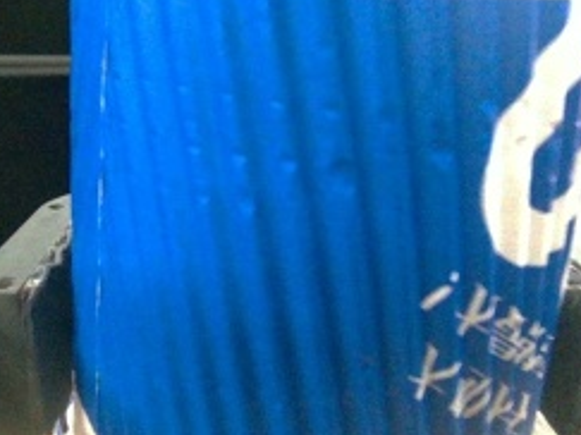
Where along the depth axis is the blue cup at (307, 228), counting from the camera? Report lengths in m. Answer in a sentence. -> The distance from the camera to the blue cup at (307, 228) comes out to 0.049 m.
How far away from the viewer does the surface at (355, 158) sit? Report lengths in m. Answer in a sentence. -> The surface at (355, 158) is at a depth of 0.047 m.
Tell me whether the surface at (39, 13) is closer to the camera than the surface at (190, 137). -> No
